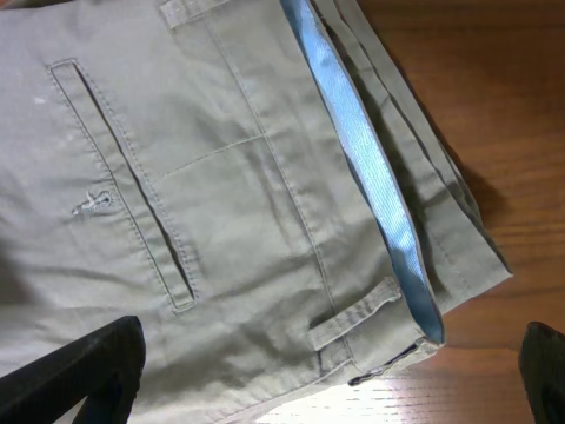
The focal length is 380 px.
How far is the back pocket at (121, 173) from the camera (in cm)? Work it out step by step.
Actual size ~ 15.6 cm
Edge pixels: (64, 61), (190, 306)
Apparent size = sqrt((190 - 64)**2 + (306 - 61)**2) = 276 px
Depth = focal length * actual size / apparent size = 380 * 15.6 / 276 = 21.5 cm
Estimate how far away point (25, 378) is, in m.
0.063
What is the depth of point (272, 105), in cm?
20.7
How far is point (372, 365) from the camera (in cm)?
19.5
